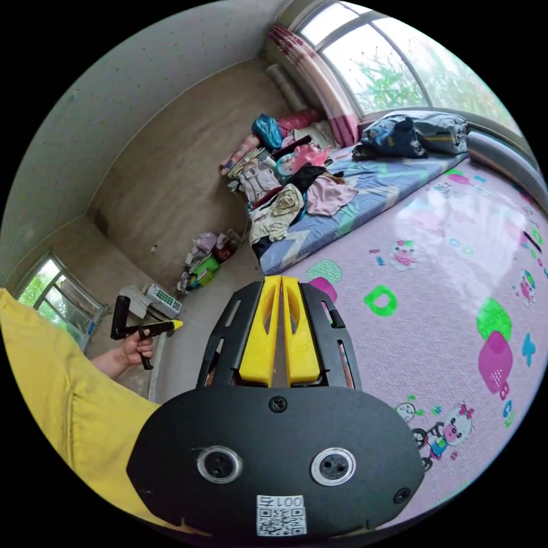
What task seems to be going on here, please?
Someone seems to be getting ready to sort or tidy the clothes using hand-held grippers.

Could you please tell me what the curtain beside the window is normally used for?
It is normally used to block light and give privacy.

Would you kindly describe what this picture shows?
A fisheye view shows a black and yellow gripper over a pink cartoon-patterned surface in a room with a pile of clothes, a large window and a person in yellow holding another device.

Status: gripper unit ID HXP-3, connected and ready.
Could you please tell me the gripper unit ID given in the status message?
The gripper unit ID is HXP-3.

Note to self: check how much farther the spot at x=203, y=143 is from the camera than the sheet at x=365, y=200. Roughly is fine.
Roughly 3 feet farther from the camera.

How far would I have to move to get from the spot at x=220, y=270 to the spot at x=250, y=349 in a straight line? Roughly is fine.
9 feet or so.

